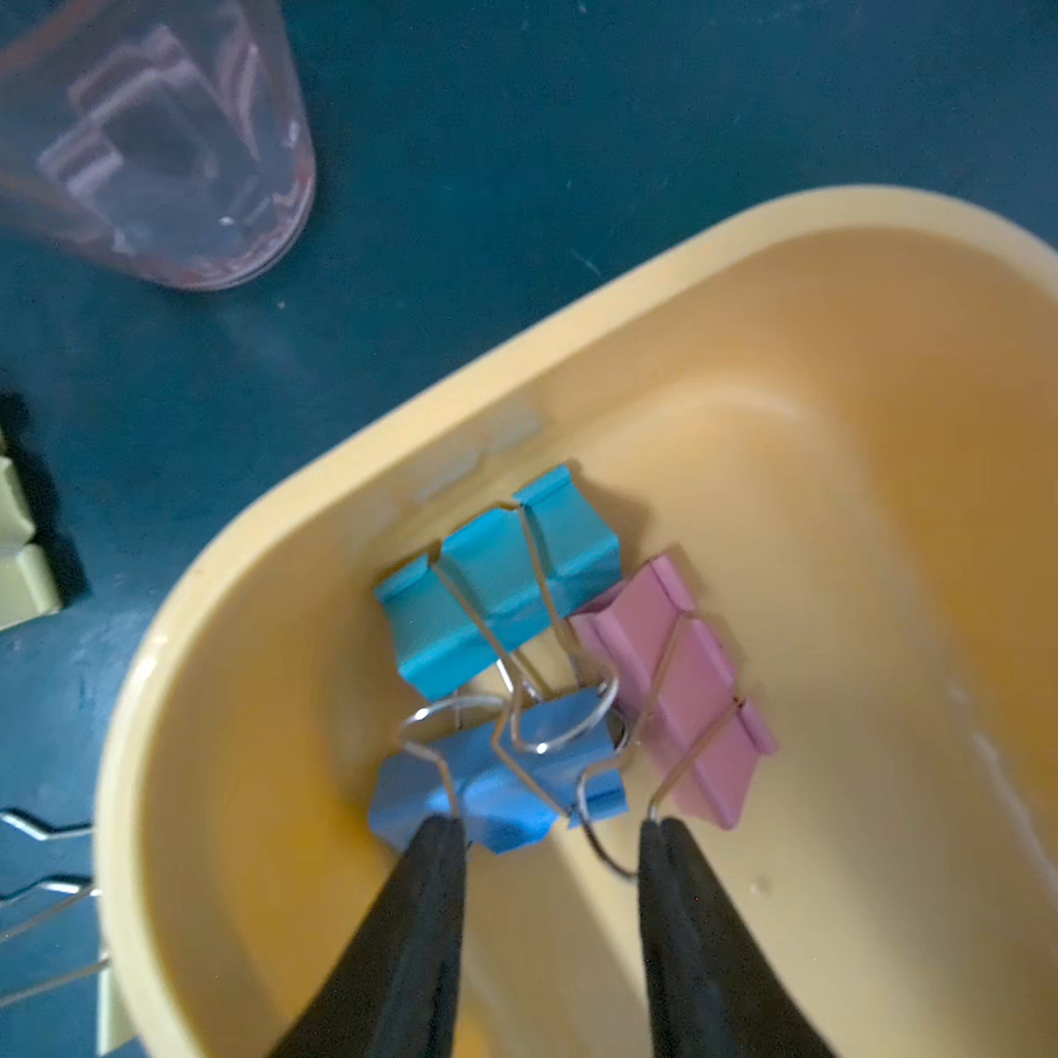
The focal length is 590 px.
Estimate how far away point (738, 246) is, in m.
0.083
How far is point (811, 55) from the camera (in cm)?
15.9
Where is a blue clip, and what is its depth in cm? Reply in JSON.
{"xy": [443, 648], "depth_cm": 12.4}
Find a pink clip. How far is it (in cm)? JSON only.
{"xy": [624, 626], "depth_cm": 12.6}
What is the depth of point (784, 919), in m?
0.147
